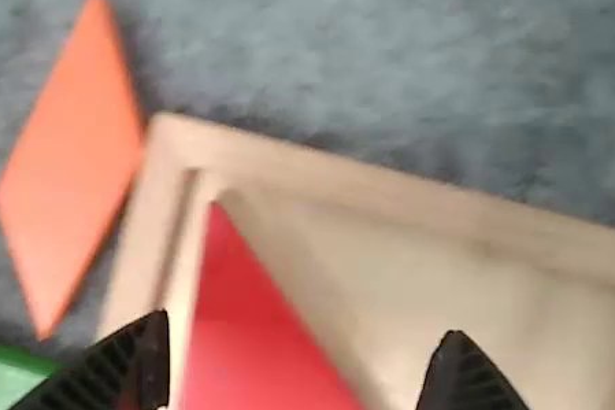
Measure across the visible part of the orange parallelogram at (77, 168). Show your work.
Physical size ≈ 2.7 cm
Edge pixels: (18, 140), (128, 193)
Apparent size = √((128 − 18)² + (193 − 140)²) = 122 px
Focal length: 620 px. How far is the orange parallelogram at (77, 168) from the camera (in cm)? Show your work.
Depth = focal length × physical size / apparent size = 620 × 2.7 / 122 = 13.7 cm
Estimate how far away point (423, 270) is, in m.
0.135
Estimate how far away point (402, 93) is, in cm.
13.4
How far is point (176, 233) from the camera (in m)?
0.141
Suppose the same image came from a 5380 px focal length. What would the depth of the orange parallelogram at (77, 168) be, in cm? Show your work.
Depth = focal length × physical size / apparent size = 5380 × 2.7 / 122 = 119.1 cm
